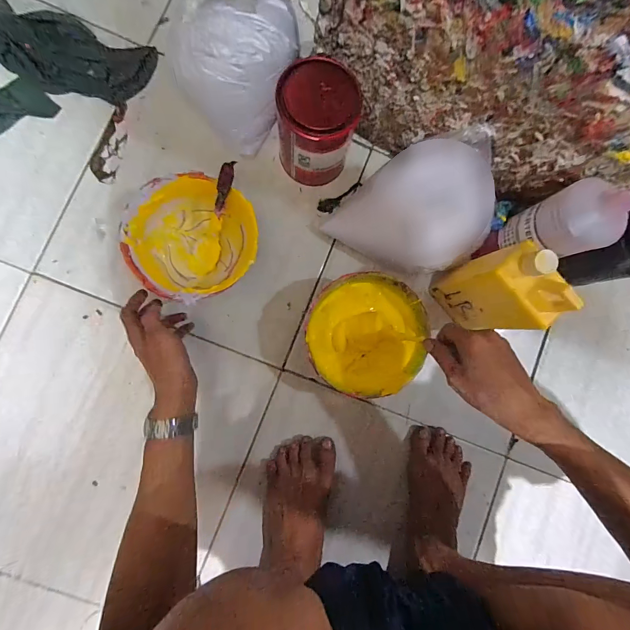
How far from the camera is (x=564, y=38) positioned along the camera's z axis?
27.0cm

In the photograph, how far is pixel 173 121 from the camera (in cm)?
53.5

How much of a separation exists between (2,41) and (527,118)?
758 mm

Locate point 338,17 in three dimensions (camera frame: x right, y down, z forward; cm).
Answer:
(2.7, -33.2, 36.3)

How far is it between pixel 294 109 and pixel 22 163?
0.430 metres

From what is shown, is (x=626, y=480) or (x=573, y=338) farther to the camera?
(x=573, y=338)

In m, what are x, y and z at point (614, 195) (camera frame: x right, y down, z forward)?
(0.315, -0.125, 0.333)

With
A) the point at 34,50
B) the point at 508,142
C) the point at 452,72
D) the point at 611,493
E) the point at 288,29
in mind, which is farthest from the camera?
the point at 34,50

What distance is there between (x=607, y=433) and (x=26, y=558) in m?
0.927

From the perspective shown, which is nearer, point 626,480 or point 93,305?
point 626,480

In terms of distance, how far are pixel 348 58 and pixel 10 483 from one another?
751 millimetres

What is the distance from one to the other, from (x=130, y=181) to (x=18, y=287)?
0.227 metres

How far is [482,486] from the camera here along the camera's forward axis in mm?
547

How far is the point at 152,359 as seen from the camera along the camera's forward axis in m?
0.391

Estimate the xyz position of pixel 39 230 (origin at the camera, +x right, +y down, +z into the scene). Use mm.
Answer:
(-416, -128, 519)

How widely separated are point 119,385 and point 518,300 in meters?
0.554

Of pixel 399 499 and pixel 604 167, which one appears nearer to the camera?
pixel 604 167

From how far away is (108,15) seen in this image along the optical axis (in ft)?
1.863

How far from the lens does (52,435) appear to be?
51.2 centimetres

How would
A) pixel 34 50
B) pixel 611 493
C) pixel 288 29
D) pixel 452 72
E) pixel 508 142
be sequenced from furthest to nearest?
pixel 34 50, pixel 288 29, pixel 508 142, pixel 452 72, pixel 611 493

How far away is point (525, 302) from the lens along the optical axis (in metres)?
0.362

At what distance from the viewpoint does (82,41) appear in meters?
0.526

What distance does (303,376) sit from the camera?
53.3 cm
